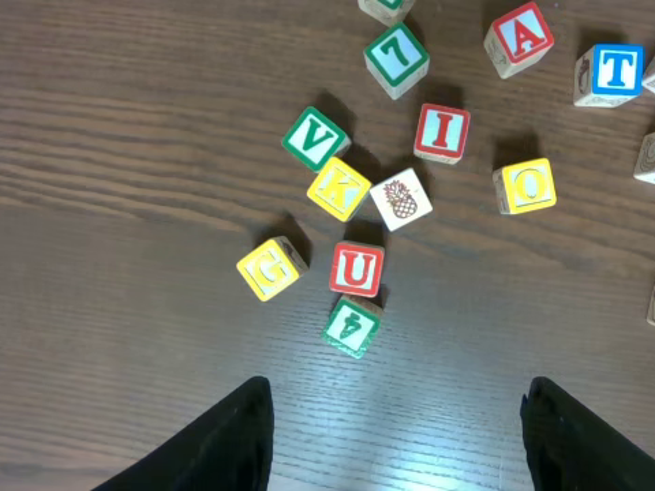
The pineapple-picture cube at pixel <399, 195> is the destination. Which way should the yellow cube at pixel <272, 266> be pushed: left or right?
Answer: right
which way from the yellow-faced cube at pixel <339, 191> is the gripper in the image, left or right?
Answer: right
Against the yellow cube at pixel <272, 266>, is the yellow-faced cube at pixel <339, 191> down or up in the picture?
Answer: up
